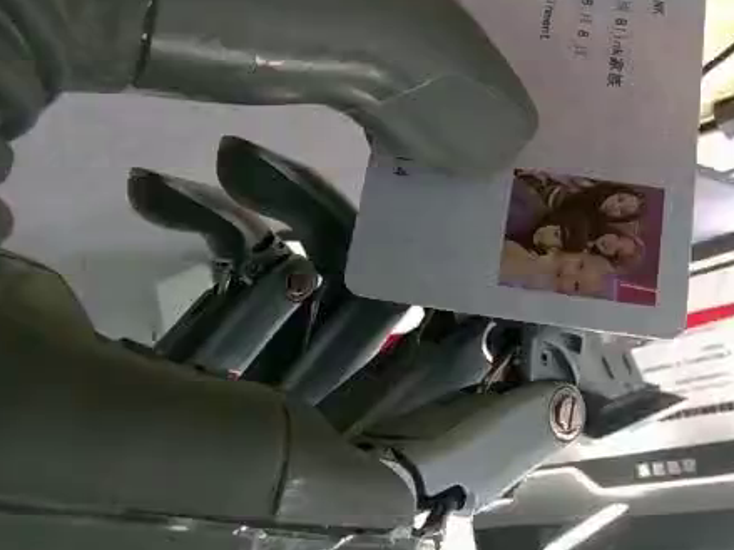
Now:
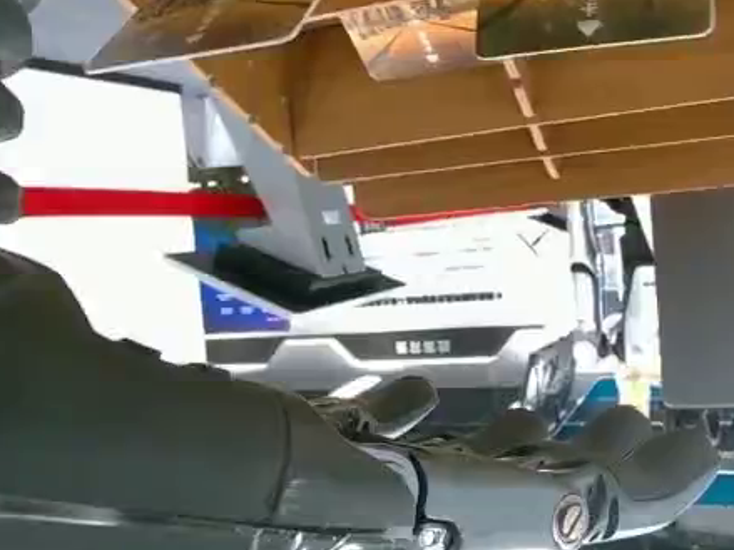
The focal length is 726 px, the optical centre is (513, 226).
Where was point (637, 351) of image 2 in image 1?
out of view
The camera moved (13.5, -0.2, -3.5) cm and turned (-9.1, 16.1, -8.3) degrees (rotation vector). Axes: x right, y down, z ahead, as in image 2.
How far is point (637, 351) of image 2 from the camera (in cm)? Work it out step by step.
Match in image 1: out of view, so can't triangulate
Depth by eye ≈ 221.8 cm
